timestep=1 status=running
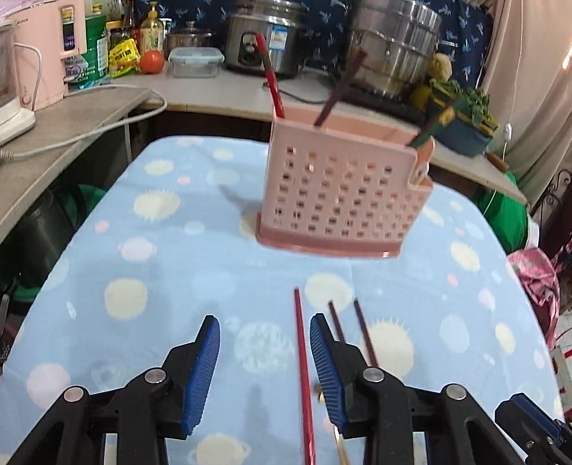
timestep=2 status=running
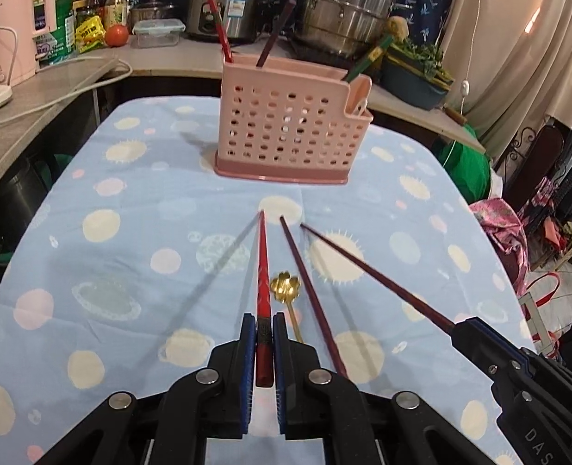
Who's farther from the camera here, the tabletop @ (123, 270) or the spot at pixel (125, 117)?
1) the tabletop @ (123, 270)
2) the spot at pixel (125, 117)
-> 2) the spot at pixel (125, 117)
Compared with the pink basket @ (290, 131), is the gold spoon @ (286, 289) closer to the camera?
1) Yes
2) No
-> 1) Yes
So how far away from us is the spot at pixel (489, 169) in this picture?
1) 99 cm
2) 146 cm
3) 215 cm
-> 1) 99 cm
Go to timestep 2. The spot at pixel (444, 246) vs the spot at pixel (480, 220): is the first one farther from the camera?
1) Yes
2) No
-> 2) No
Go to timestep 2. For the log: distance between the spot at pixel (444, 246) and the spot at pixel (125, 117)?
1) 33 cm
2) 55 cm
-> 2) 55 cm
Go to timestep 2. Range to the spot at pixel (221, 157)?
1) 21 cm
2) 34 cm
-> 2) 34 cm
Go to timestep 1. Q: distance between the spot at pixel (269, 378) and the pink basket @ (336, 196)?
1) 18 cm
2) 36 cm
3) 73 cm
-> 1) 18 cm
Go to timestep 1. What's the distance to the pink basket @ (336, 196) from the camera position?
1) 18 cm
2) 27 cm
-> 2) 27 cm
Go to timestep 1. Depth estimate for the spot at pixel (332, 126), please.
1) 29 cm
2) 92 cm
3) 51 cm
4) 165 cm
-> 1) 29 cm
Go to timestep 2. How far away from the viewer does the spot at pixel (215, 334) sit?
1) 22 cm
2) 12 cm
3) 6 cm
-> 1) 22 cm
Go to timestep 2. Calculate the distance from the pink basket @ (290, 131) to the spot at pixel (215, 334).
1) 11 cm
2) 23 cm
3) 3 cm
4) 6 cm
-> 2) 23 cm
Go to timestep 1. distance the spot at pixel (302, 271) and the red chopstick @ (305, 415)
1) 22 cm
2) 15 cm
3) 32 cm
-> 2) 15 cm
